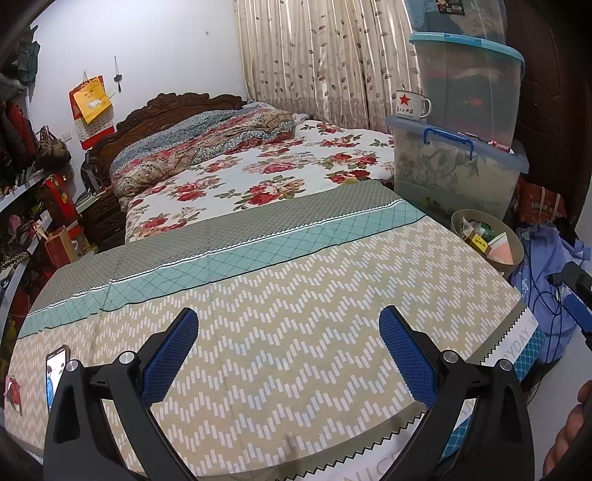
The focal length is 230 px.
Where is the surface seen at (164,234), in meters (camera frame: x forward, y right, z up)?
(0.510, -0.318, 0.036)

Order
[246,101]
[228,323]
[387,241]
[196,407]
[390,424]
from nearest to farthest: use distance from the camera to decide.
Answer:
[390,424]
[196,407]
[228,323]
[387,241]
[246,101]

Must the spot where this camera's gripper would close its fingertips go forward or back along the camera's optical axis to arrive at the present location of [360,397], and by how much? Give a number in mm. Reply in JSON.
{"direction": "forward", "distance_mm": 61}

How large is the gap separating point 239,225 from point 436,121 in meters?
0.649

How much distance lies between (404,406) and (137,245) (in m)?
0.618

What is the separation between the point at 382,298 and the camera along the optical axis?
0.292 metres

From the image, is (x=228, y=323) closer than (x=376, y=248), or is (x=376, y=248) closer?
(x=228, y=323)

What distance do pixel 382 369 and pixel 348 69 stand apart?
1.618 meters

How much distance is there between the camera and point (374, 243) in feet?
1.286

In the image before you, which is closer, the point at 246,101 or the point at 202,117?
the point at 202,117

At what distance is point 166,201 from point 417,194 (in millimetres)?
997

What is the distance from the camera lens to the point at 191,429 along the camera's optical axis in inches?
6.66

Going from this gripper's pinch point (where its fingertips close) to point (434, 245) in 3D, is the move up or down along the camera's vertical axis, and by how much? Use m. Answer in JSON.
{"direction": "up", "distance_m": 0.040}

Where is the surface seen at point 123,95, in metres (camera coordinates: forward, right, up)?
(1.319, -1.565, 1.436)

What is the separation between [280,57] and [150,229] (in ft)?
5.911

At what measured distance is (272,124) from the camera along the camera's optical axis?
1421mm

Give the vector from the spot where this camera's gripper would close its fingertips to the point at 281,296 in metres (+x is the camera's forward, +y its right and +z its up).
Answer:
(0.185, -0.012, -0.033)

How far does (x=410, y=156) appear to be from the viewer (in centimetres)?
58.9

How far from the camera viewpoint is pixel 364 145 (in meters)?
1.112

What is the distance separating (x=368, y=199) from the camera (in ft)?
1.760

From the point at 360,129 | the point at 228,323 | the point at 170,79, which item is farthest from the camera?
the point at 170,79

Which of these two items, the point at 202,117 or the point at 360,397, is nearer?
the point at 360,397

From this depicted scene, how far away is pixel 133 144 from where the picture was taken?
149.7cm

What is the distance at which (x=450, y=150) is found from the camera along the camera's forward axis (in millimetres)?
464

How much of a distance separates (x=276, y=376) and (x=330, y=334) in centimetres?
8.3

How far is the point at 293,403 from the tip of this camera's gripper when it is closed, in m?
0.142

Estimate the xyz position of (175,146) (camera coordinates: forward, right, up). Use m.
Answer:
(1.472, -0.888, 0.792)
